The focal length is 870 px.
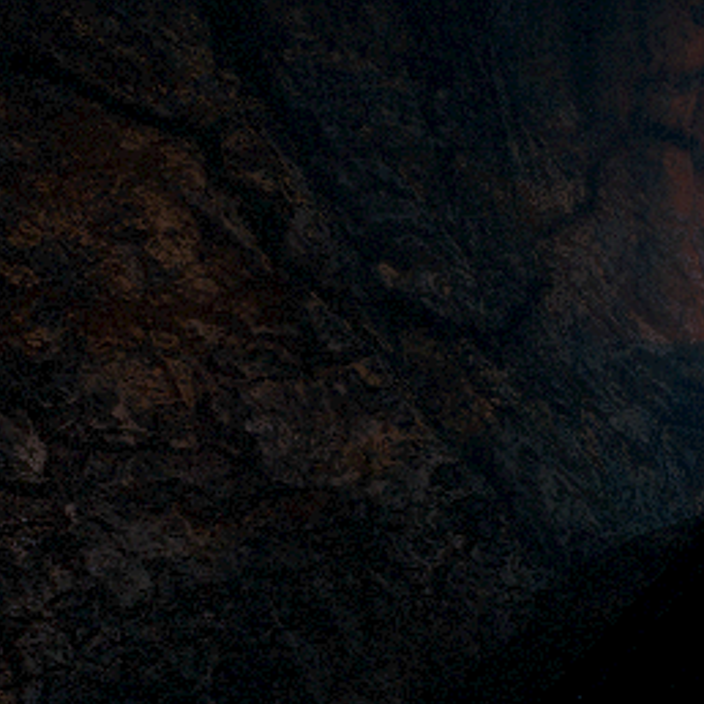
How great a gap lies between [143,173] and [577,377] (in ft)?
10.1

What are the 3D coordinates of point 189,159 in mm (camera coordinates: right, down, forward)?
(-737, -854, 4127)

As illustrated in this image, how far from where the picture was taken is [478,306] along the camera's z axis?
4.99 metres

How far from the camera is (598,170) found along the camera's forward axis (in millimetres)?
6826

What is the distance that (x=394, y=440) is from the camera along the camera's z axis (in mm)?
3771

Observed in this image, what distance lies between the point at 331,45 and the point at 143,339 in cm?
268

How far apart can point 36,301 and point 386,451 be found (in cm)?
153

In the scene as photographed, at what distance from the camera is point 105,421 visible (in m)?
3.46

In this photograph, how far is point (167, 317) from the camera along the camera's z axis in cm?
373

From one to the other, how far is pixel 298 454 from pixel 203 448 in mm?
396

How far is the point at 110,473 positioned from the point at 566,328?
341 cm

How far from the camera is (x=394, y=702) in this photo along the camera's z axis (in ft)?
10.4

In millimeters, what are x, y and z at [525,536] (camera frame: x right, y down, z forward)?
(754, 808, 3706)

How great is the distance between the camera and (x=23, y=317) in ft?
11.2

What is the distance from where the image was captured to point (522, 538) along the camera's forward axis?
144 inches

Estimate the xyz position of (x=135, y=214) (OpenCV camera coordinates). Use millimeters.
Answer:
(-932, -573, 3873)

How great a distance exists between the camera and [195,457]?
11.5ft

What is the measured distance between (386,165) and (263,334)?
1.68 m
